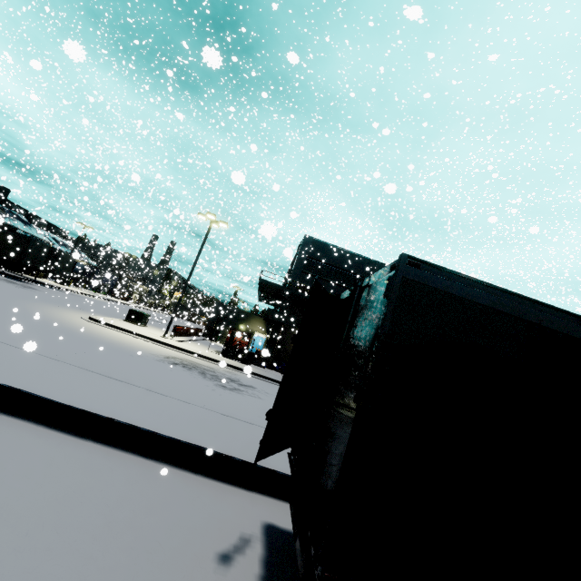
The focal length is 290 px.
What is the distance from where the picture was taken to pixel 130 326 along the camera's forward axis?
21438 mm

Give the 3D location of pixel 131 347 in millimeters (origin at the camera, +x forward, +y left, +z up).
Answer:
(14883, 8162, -2907)

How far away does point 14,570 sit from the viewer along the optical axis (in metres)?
2.74

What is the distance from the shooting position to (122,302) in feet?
183

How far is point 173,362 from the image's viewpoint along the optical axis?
14.7 meters

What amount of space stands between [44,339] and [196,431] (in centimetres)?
820

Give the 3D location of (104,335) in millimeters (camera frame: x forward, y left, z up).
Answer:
(15672, 10015, -2424)

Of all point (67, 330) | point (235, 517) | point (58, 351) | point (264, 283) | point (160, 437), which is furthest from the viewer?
point (264, 283)

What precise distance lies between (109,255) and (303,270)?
57543mm

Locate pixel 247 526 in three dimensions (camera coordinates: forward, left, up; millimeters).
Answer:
(4492, 667, -3657)

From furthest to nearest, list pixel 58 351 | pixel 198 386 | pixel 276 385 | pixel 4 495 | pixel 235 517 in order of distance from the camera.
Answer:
pixel 276 385 → pixel 198 386 → pixel 58 351 → pixel 235 517 → pixel 4 495

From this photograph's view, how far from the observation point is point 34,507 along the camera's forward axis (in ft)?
11.5

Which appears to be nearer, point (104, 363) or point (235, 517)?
point (235, 517)

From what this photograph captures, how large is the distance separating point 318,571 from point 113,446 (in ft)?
15.7

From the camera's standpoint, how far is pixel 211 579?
3.37 meters

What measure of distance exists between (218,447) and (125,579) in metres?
2.84

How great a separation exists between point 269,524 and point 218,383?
9.12 meters

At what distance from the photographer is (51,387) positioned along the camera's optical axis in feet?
19.6

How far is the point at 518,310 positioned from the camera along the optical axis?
279 centimetres

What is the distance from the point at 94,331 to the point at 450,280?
17.9 metres

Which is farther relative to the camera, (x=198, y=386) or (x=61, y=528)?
(x=198, y=386)

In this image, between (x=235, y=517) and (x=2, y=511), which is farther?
(x=235, y=517)

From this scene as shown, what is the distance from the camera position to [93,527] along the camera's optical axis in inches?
138
